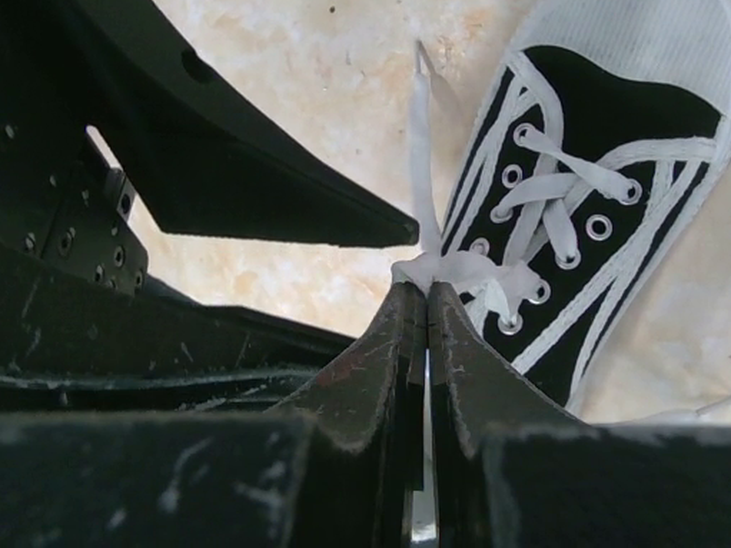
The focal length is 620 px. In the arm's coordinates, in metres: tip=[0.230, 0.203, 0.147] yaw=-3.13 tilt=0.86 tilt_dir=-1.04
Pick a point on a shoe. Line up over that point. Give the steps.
Shoe: at (621, 103)
Where the gripper would land: (533, 242)
Error right in the image: about 0.024 m
Error up in the image: about 0.048 m
Image right, in the arm's axes = (cos(yaw), sin(yaw)) = (cos(-3.13), sin(-3.13)) = (-1.000, -0.012)
Image up, in the arm's axes = (-sin(yaw), cos(yaw)) = (0.012, -1.000)
Move = error right * image right + error up * image up = 0.024 * (-1.000, -0.012) + 0.048 * (0.012, -1.000) = (-0.023, -0.048) m
New position = tip + move = (0.230, 0.203) + (-0.023, -0.048) = (0.207, 0.155) m
Length of the move = sqrt((-0.023)^2 + (-0.048)^2) = 0.053 m
Lined up before moving (within 0.02 m)? 0.053 >= 0.02, so no
